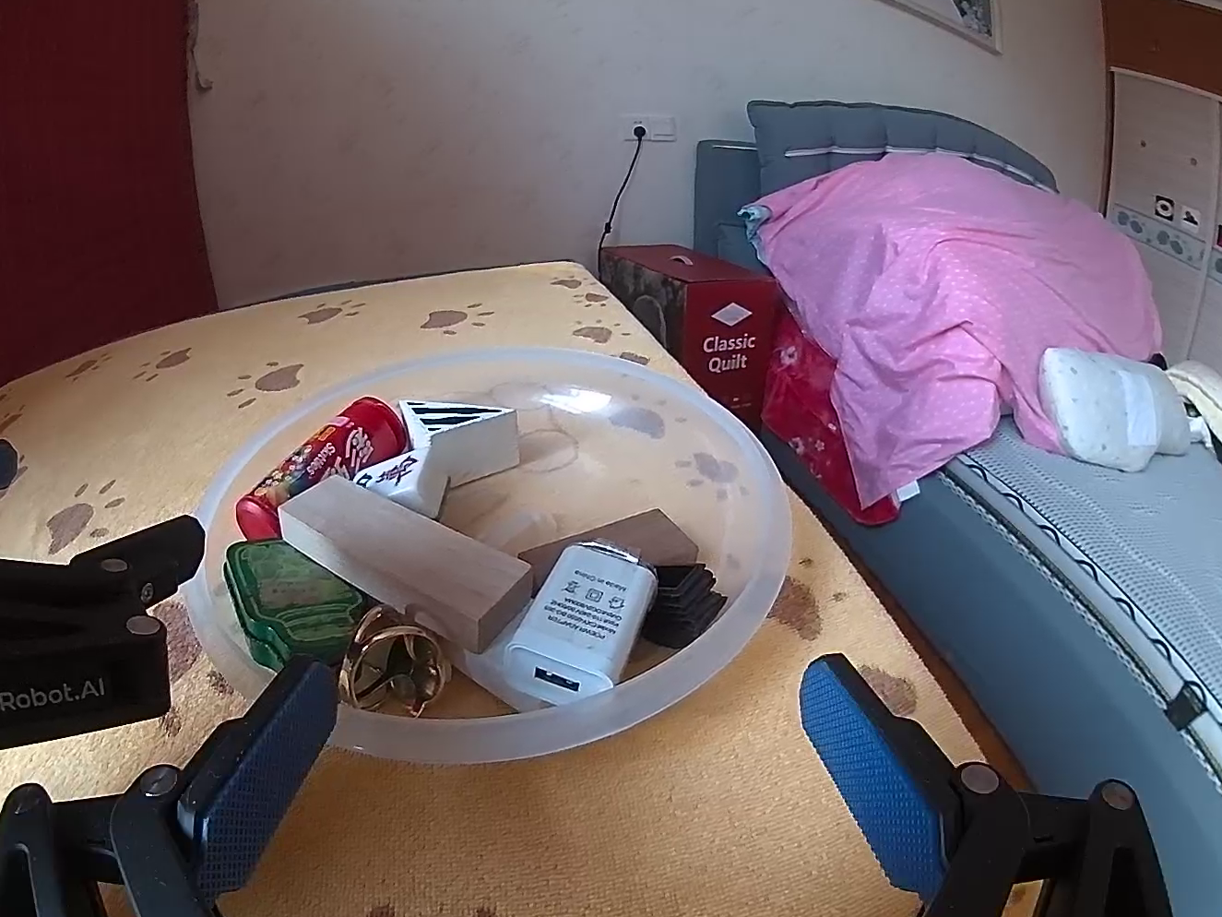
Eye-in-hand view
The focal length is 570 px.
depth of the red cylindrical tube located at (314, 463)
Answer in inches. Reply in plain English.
The camera is separated from the red cylindrical tube located at (314, 463) by 8.4 in.

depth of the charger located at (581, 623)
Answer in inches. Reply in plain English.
The camera is separated from the charger located at (581, 623) by 5.7 in.

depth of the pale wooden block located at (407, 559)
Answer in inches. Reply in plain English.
The camera is separated from the pale wooden block located at (407, 559) by 6.6 in.

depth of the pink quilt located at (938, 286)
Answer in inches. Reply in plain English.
The camera is separated from the pink quilt located at (938, 286) by 33.8 in.

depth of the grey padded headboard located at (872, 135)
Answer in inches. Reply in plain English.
The camera is separated from the grey padded headboard located at (872, 135) by 54.4 in.

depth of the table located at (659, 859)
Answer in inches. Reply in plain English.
The camera is separated from the table located at (659, 859) by 4.8 in.

